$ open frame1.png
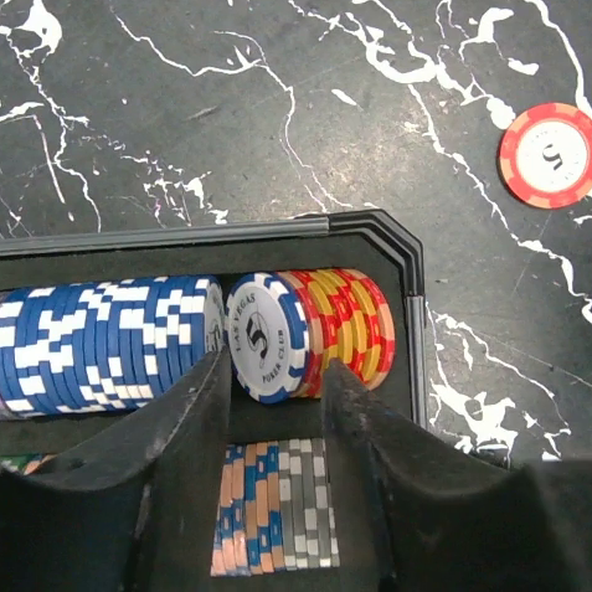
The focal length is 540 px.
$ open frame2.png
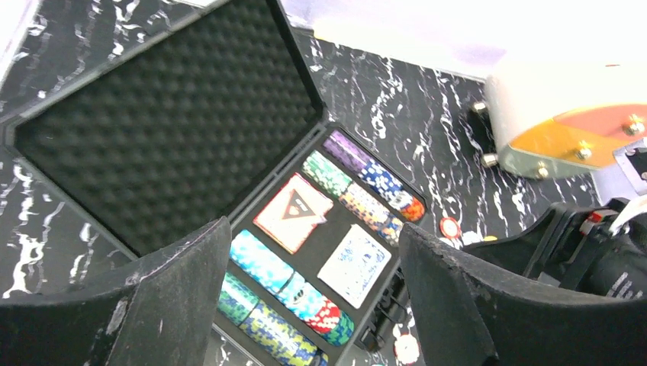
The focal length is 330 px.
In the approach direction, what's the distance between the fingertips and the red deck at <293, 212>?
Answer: About 0.163 m, forward only.
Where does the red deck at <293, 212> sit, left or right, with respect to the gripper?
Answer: Going by the photo, left.
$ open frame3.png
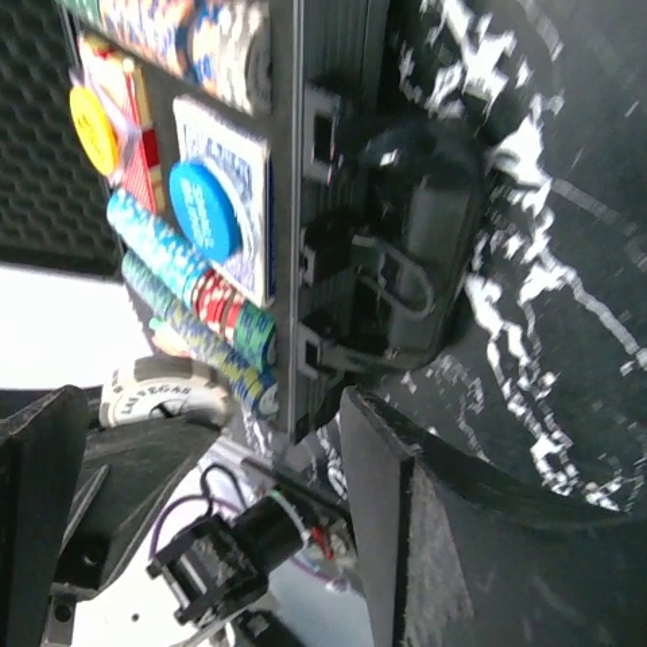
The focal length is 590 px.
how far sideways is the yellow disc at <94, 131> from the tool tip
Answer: Maybe 0.074 m to the left.
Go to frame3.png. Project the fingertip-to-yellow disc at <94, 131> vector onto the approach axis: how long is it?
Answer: Looks like 0.222 m.
